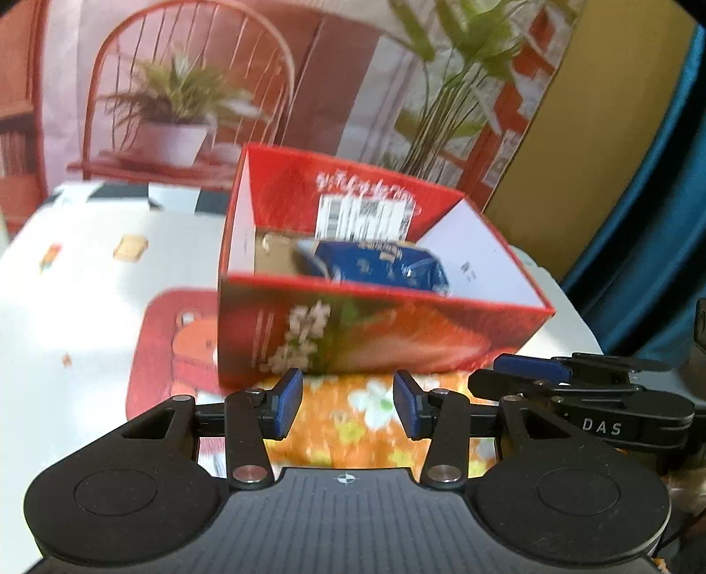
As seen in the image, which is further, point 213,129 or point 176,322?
point 213,129

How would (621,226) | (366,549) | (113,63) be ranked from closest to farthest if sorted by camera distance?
(366,549), (113,63), (621,226)

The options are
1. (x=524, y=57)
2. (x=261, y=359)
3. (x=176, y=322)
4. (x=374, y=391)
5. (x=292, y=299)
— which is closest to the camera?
(x=292, y=299)

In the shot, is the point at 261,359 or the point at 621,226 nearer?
the point at 261,359

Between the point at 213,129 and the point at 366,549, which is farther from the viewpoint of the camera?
the point at 213,129

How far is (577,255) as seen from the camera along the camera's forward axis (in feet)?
2.316

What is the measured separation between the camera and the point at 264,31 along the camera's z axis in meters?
0.416

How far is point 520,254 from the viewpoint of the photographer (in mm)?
707

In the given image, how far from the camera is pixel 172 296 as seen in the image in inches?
12.07

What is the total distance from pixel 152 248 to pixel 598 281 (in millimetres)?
921

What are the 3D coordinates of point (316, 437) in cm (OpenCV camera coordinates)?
(-2.2, 10.2, 21.5)

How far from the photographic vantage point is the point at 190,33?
1.260ft

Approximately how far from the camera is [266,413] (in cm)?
9.2

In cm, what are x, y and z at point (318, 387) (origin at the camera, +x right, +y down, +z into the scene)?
(-2.2, 7.3, 24.7)

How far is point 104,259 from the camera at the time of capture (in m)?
0.306

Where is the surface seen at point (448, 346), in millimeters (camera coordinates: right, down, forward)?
(87, 46, 268)

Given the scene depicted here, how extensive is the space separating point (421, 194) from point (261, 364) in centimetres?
30.9

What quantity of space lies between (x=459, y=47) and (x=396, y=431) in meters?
0.651

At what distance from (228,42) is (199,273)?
419mm

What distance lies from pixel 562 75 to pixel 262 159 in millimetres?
692

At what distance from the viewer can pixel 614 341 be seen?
50.3cm

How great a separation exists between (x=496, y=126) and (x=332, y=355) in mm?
646

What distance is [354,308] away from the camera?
0.212 m
